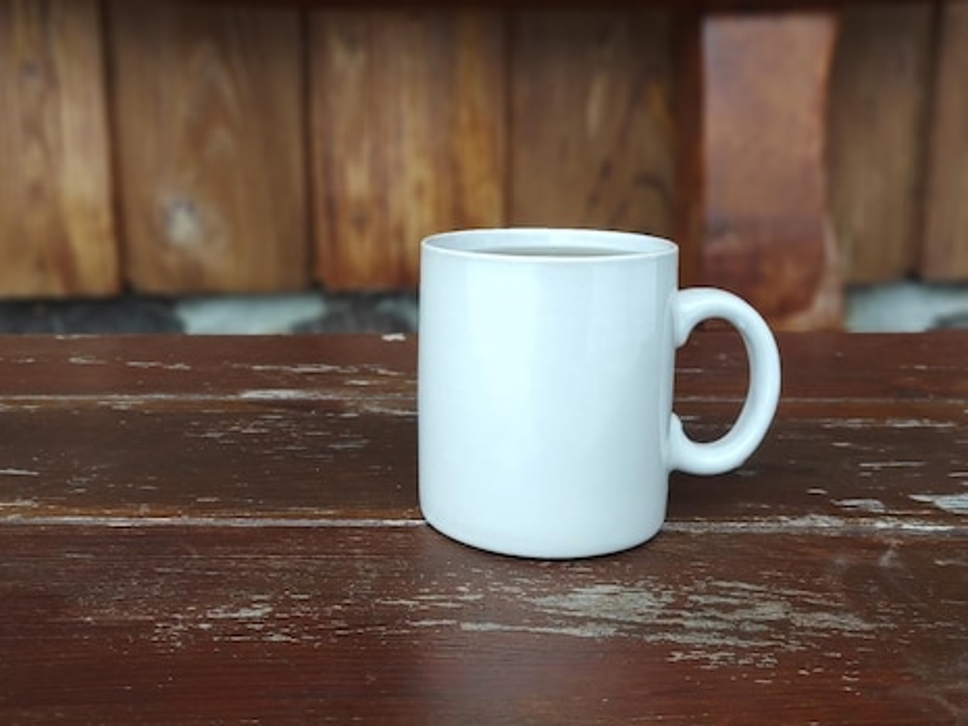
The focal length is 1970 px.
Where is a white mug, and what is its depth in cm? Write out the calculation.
Position in the image: (565, 387)
Endpoints: (465, 541), (660, 242)
Size in pixels = √((660 - 465)² + (541 - 242)²) = 357 px
Actual size ≈ 11.0 cm
Depth = focal length × actual size / size in pixels = 1970 × 11.0 / 357 = 60.7 cm
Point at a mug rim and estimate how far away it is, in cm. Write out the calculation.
Position in the image: (548, 240)
Endpoints: (421, 242), (677, 246)
Size in pixels = √((677 - 421)² + (246 - 242)²) = 256 px
Actual size ≈ 8.6 cm
Depth = focal length × actual size / size in pixels = 1970 × 8.6 / 256 = 66.2 cm
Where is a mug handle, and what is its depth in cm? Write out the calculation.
Position in the image: (756, 392)
Endpoints: (725, 471), (731, 294)
Size in pixels = √((731 - 725)² + (471 - 294)²) = 177 px
Actual size ≈ 5.7 cm
Depth = focal length × actual size / size in pixels = 1970 × 5.7 / 177 = 63.4 cm
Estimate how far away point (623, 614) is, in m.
0.57
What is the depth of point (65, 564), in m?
0.60
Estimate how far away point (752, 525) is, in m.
0.63
